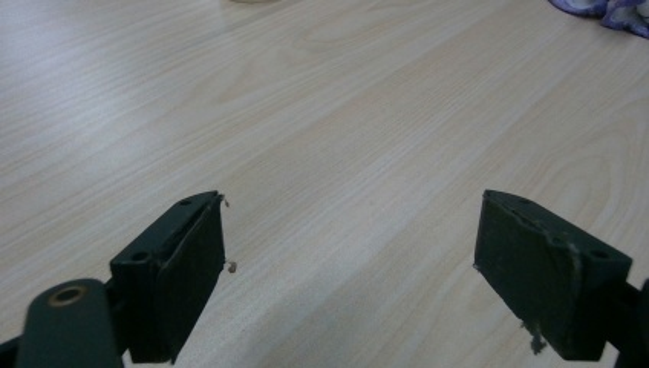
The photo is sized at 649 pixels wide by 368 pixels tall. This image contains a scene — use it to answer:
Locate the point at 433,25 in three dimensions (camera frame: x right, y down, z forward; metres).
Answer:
(0.089, -0.127, 0.265)

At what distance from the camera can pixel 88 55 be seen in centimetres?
22.8

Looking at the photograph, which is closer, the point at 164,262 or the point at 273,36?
the point at 164,262

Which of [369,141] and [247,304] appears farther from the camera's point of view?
[369,141]

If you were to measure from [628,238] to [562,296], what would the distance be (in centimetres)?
13.4

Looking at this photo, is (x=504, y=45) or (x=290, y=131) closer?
(x=290, y=131)

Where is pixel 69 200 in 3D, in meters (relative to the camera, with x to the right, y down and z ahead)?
(-0.121, 0.008, 0.157)

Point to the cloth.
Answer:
[605, 13]

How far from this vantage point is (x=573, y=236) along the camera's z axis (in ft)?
0.22

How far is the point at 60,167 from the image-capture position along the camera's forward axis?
16.8cm

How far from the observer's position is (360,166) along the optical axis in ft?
0.58

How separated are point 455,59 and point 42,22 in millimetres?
312

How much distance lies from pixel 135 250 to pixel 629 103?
0.29 meters

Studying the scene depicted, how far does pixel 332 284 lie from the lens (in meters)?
0.14

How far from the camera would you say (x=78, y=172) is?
0.548ft

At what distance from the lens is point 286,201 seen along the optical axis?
161 mm

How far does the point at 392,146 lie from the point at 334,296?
0.298ft

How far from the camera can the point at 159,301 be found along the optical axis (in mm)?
63
